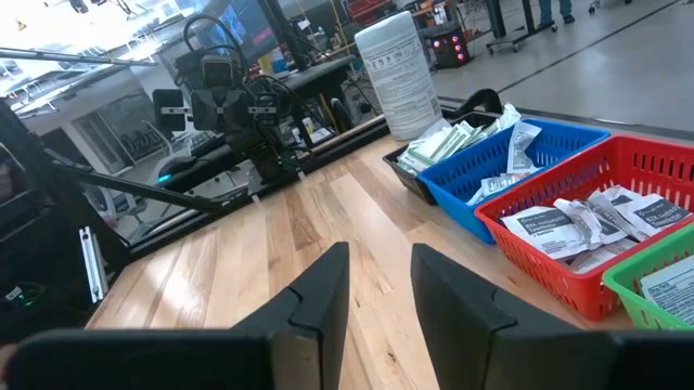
Input: Estimate the left/right move needed to align the gripper with the blue bin at column 451, row 178.
[A] 10.8 cm left
[B] 10.8 cm right
Output: B
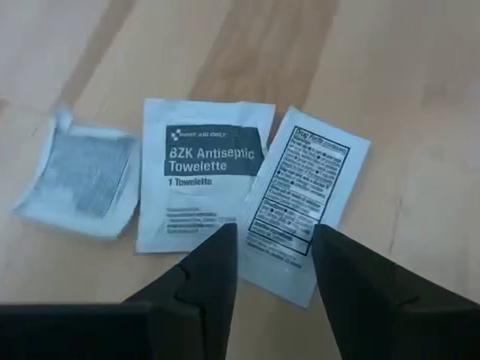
Input: Estimate the left/right move needed to align the gripper with the dark label at column 210, row 149.
[A] 2.3 cm left
[B] 2.3 cm right
Output: A
